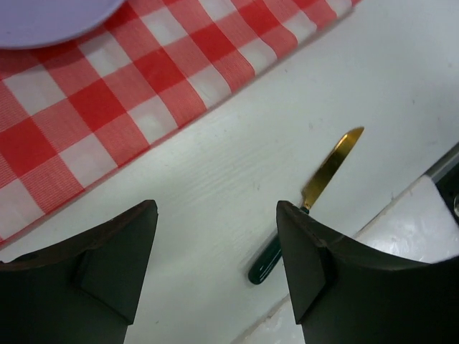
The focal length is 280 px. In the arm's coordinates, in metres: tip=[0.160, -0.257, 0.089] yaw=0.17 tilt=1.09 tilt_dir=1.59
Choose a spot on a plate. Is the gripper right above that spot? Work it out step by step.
Plate: at (31, 23)
Where the gripper would land: (195, 214)
Error right in the picture ≈ -0.126 m
Error up in the picture ≈ 0.137 m
Picture right, in the arm's axes = (cos(yaw), sin(yaw)) = (cos(0.17), sin(0.17)) = (0.986, 0.169)
Picture up, in the arm's axes = (-sin(yaw), cos(yaw)) = (-0.169, 0.986)
Move = error right × picture right + error up × picture up = -0.126 × (0.986, 0.169) + 0.137 × (-0.169, 0.986) = (-0.147, 0.114) m
New position = tip + move = (0.160, -0.257) + (-0.147, 0.114) = (0.013, -0.143) m
Distance to move = √((-0.147)² + 0.114²) = 0.186 m
Lined up (within 0.02 m)? 0.186 ≥ 0.02, so no
